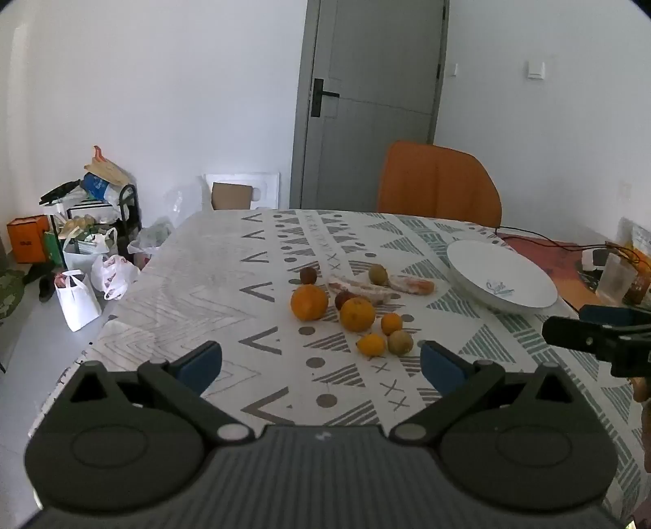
Give me the direct distance from pixel 162,397 to pixel 179,295. (in inches) Answer: approximately 11.9 in
Would pixel 162,397 be more than 1 in from the camera in this shot? Yes or no? Answer: yes
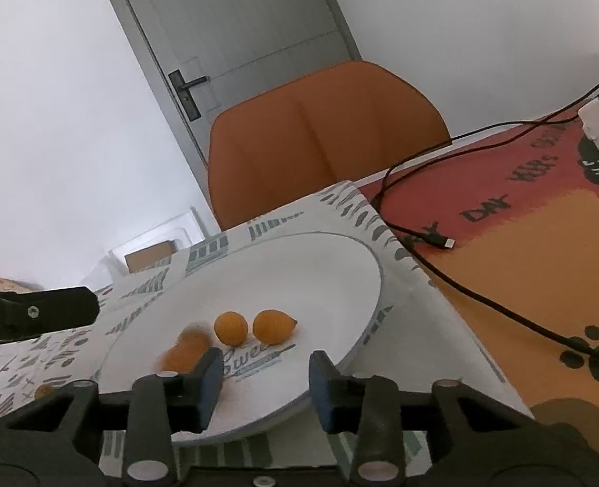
Give me the direct distance from pixel 536,1 to pixel 95,33. (in inches) Answer: approximately 63.7 in
Would pixel 95,33 be more than 30 in from the camera in this shot? Yes or no? Answer: yes
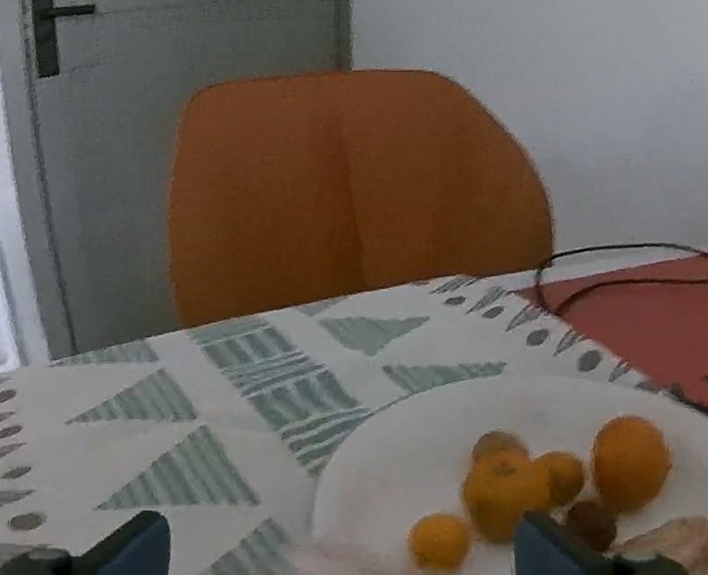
Give me the direct distance from pixel 483,421 to pixel 78,172. (in inches) Answer: approximately 55.1 in
Would pixel 78,172 be more than 90 in from the camera in this shot? Yes or no? Answer: no
